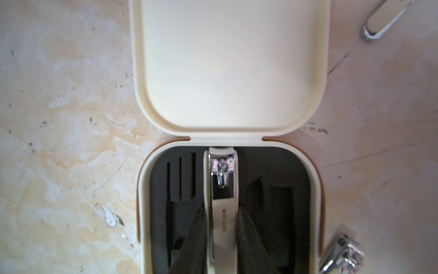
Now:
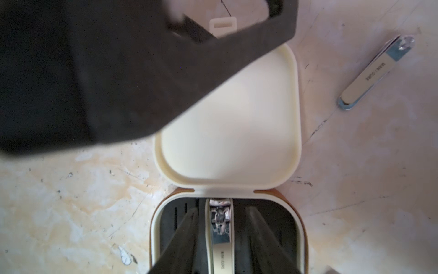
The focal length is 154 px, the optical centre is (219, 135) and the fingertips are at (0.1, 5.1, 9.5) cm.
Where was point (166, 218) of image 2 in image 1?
[157, 174]
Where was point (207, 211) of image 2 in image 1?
[206, 163]
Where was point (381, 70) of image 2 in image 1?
out of view
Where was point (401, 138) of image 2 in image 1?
[434, 76]
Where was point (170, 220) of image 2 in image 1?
[161, 177]
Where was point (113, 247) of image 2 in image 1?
[95, 207]
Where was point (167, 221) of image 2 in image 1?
[158, 178]
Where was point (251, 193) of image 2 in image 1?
[259, 141]
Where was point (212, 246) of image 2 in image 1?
[211, 202]
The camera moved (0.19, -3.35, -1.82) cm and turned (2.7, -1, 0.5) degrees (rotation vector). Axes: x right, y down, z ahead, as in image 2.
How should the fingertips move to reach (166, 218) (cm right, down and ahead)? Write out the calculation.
In image 1: (157, 174)
Lens distortion: small
Without the rotation = (157, 174) rotated by (-2.7, 1, -0.5) degrees = (160, 182)
Parallax in y = 182 − 218 = -36 px
Pixels from centre = 182 − 135 = 47 px
Depth = (focal length × move down − pixels from centre × move ahead) / parallax = (154 × (-3.35) − 47 × (-1.82)) / (-36) = (-515.9 − (-85.54)) / (-36) = -430.36 / (-36) = 12.0 cm
Right of the camera ≈ -4.1 cm
Down from the camera ≈ 6.1 cm
Offset = (right, down, depth) − fingertips = (-4.1, 6.1, 12.0) − (0.1, 5.1, 9.5) = (-4.2, 1.0, 2.5) cm
If I closed now, would that point be between the fingertips? no
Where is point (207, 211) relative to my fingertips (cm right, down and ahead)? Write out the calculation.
In image 1: (206, 163)
Lens distortion: small, but non-square pixels can throw off triangulation
Estimated depth ≈ 11.1 cm
Right of the camera ≈ -0.8 cm
Down from the camera ≈ 5.1 cm
Offset = (right, down, depth) − fingertips = (-0.8, 5.1, 11.1) − (0.1, 5.1, 9.5) = (-0.9, 0.0, 1.6) cm
If I closed now, would that point be between the fingertips? maybe
